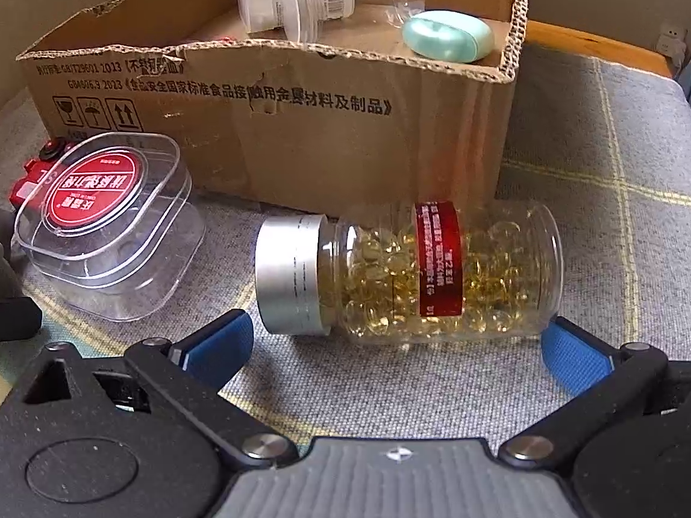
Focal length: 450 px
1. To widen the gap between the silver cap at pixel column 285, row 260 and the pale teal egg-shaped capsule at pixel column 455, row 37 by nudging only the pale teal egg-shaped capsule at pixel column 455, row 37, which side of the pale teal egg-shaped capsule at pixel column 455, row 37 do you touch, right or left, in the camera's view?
left
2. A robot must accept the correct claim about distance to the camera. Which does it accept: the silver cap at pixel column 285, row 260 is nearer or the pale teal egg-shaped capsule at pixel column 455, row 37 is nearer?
the silver cap is nearer
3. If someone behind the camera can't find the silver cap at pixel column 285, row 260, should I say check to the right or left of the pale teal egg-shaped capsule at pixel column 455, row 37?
left
